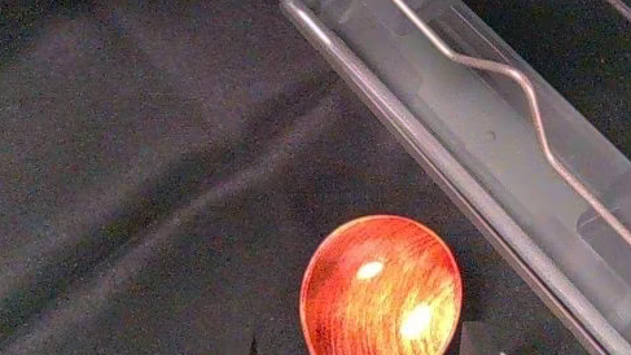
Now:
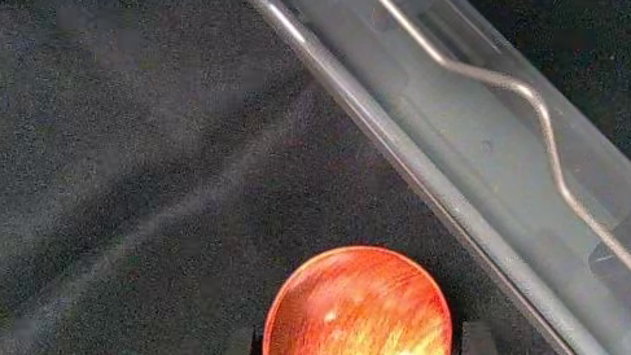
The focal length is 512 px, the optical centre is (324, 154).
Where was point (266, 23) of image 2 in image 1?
[298, 31]
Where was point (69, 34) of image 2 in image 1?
[130, 41]
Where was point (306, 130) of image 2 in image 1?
[334, 122]
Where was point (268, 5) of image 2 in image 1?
[301, 15]
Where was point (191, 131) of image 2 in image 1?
[235, 123]
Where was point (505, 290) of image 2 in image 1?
[508, 258]
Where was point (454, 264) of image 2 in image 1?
[463, 237]
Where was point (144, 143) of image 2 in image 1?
[195, 132]
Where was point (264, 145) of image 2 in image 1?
[298, 135]
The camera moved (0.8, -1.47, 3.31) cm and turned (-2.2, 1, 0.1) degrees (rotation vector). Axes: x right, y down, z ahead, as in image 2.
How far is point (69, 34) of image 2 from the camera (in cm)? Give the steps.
Same point in image 1: (130, 41)
Lens distortion: small
Corrected for the turn = (130, 41) rotated by (2.2, -1, -0.1) degrees = (118, 20)
Parallax in x = 118 - 69 = 49 px
Pixels from centre = 118 - 324 = -206 px
Depth = (focal length × move right - pixels from centre × move ahead) / parallax = (512 × 0.8 - (-206) × 3.31) / 49 = (409.6 - (-681.86)) / 49 = 1091.46 / 49 = 22.3 cm
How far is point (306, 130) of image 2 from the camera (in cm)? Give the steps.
Same point in image 1: (334, 122)
Lens distortion: small
Corrected for the turn = (334, 122) rotated by (2.2, -1, -0.1) degrees = (325, 102)
Parallax in y = 102 - 130 = -28 px
Pixels from centre = 102 - 154 = -52 px
Depth = (focal length × move down - pixels from centre × move ahead) / parallax = (512 × (-1.47) - (-52) × 3.31) / (-28) = (-752.64 - (-172.12)) / (-28) = -580.52 / (-28) = 20.7 cm
